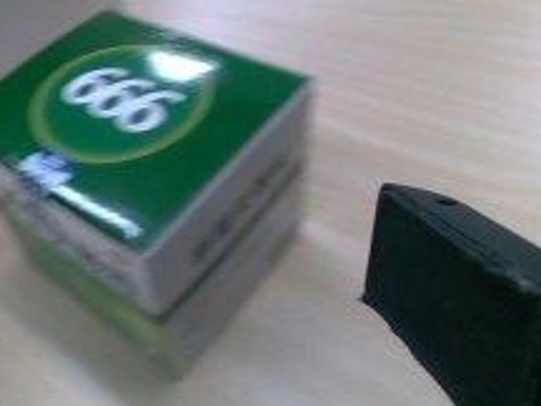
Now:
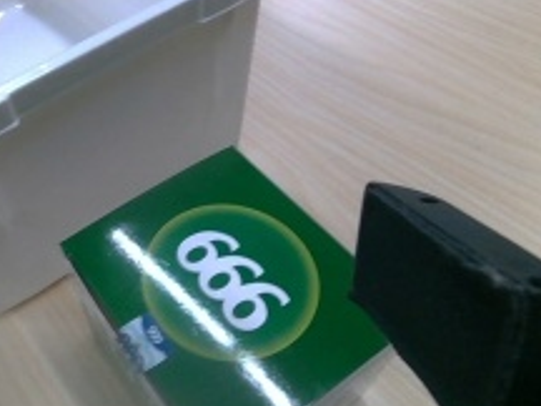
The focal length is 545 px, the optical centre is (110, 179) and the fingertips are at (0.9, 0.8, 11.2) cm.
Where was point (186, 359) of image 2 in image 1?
[90, 170]
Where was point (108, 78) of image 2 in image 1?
out of view
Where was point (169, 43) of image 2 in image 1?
out of view
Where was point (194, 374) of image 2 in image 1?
[98, 175]
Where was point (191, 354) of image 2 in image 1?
[93, 165]
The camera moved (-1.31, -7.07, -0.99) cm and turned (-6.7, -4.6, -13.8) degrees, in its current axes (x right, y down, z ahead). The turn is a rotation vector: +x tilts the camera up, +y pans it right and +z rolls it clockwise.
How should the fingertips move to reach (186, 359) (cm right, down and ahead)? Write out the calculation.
Same point in image 1: (90, 170)
Lens distortion: small
Corrected for the turn = (90, 170) rotated by (6.7, 4.6, 13.8) degrees = (144, 107)
Parallax in y = 107 - 359 = -252 px
Pixels from centre = 107 - 179 = -72 px
Depth = (focal length * move down - pixels from centre * move ahead) / parallax = (545 * (-7.07) - (-72) * (-0.99)) / (-252) = (-3853.15 - 71.28) / (-252) = -3924.43 / (-252) = 15.6 cm
Right of the camera = (x - centre x) * depth / focal length = (186 - 110) * 15.6 / 545 = 2.2 cm
Down from the camera = (y - centre y) * depth / focal length = (359 - 179) * 15.6 / 545 = 5.2 cm
From the fingertips = (right, down, depth) - fingertips = (2.2, 5.2, 15.6) - (0.9, 0.8, 11.2) = (1.3, 4.4, 4.4) cm
Is that point where the fingertips would close? no
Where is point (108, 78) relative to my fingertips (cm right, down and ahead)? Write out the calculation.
Same point in image 1: out of view, so can't triangulate
Depth ≈ 18.3 cm
Right of the camera = (x - centre x) * depth / focal length = (108 - 110) * 18.3 / 545 = -0.1 cm
Down from the camera = (y - centre y) * depth / focal length = (78 - 179) * 18.3 / 545 = -3.4 cm
From the fingertips = (right, down, depth) - fingertips = (-0.1, -3.4, 18.3) - (0.9, 0.8, 11.2) = (-1.0, -4.2, 7.1) cm
Is that point where the fingertips would close? no
